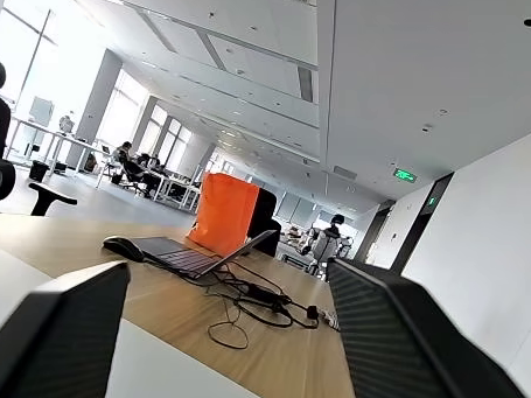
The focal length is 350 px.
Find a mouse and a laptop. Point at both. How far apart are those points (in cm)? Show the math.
Mouse: pixel (124, 248), depth ≈ 76.5 cm
Laptop: pixel (160, 249), depth ≈ 88.8 cm
Offset in the image plane ≈ 5.0 cm
Depth offset = 88.8 − 76.5 = 12.3 cm
Straight-line distance = √(offset in the image plane² + depth offset²) = √(5.0² + 12.3²) = 13.3 cm
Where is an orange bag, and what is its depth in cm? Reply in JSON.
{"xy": [228, 196], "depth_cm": 120.2}
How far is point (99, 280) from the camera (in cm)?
8.1
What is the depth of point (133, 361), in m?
0.41
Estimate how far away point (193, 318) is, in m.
0.60
